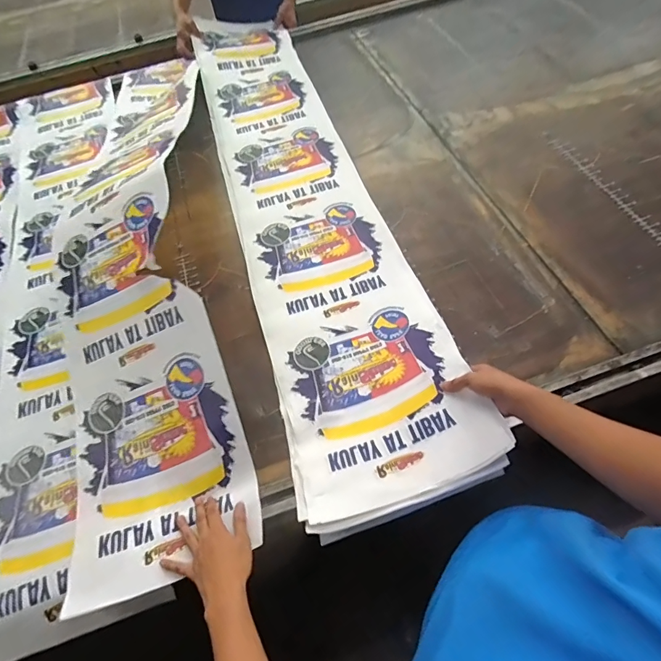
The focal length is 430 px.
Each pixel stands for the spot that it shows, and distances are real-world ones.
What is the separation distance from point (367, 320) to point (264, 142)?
757 millimetres

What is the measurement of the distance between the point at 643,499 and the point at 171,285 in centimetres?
78.8

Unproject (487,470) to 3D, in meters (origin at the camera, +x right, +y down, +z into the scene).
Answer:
(0.234, 0.209, 0.636)

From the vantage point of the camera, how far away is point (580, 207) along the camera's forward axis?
1.026 m

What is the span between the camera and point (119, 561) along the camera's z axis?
0.667 metres

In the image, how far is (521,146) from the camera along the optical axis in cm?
124.9

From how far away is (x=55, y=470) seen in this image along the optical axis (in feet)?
2.582

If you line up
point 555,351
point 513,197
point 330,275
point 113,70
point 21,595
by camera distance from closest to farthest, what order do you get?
point 21,595 → point 555,351 → point 330,275 → point 513,197 → point 113,70

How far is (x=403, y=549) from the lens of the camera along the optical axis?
3.107 ft

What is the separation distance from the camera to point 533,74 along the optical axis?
1.478 meters

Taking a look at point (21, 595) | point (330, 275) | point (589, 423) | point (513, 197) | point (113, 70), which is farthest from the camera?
point (113, 70)

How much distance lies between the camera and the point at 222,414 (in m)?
0.753

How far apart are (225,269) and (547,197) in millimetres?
813

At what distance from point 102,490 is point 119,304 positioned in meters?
0.344

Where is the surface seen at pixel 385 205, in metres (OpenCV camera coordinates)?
(0.141, -0.319, 1.089)

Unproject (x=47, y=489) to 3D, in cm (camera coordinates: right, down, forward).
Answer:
(-51.2, 28.8, 76.9)

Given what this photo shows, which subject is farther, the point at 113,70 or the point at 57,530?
the point at 113,70

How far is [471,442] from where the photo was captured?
656 millimetres

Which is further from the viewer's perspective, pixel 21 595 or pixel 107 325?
pixel 107 325

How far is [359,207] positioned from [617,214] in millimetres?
599

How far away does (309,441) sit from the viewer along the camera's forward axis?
0.752 meters

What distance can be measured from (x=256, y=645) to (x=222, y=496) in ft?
0.827

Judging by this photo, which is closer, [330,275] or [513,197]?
[330,275]
